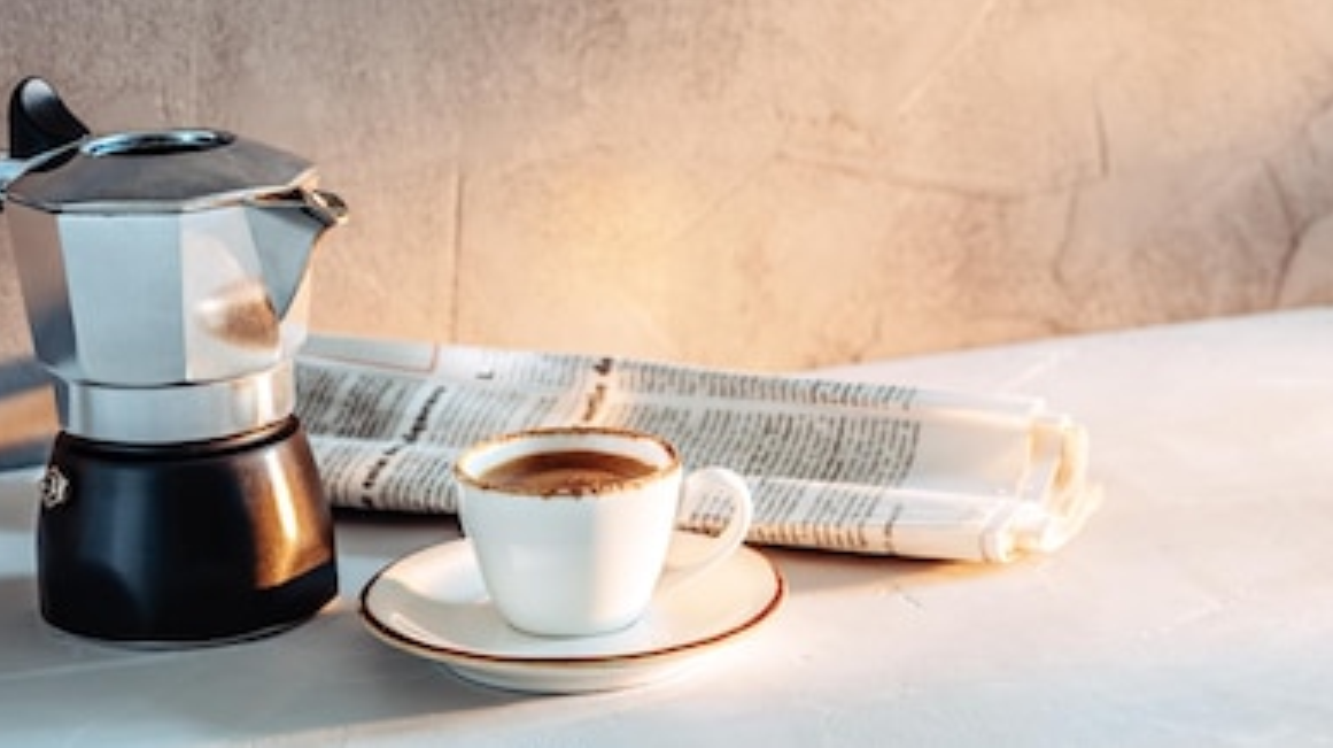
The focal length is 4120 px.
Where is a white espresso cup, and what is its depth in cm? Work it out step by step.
Location: (587, 525)
Edge pixels: (463, 525), (749, 518)
Size in the image = sqrt((749 - 463)^2 + (525 - 518)^2) = 286 px
Real size: about 8.1 cm
Distance from the camera = focal length * real size / size in the image = 4120 * 8.1 / 286 = 116.7 cm
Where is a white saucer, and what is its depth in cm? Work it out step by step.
Location: (535, 663)
Edge pixels: (366, 622), (776, 608)
Size in the image = sqrt((776 - 366)^2 + (622 - 608)^2) = 410 px
Real size: about 11.8 cm
Distance from the camera = focal length * real size / size in the image = 4120 * 11.8 / 410 = 118.6 cm
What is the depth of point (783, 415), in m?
1.377
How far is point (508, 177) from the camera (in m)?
1.442
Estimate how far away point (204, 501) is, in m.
1.199
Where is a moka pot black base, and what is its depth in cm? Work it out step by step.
Location: (184, 539)
Edge pixels: (39, 549), (328, 529)
Size in the image = sqrt((328 - 39)^2 + (549 - 529)^2) = 290 px
Real size: about 8.5 cm
Distance from the camera = focal length * real size / size in the image = 4120 * 8.5 / 290 = 120.8 cm
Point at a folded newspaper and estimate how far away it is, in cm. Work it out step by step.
Location: (711, 418)
Edge pixels: (304, 398), (1097, 487)
Size in the image = sqrt((1097 - 304)^2 + (487 - 398)^2) = 798 px
Real size: about 26.3 cm
Distance from the camera = focal length * real size / size in the image = 4120 * 26.3 / 798 = 135.8 cm
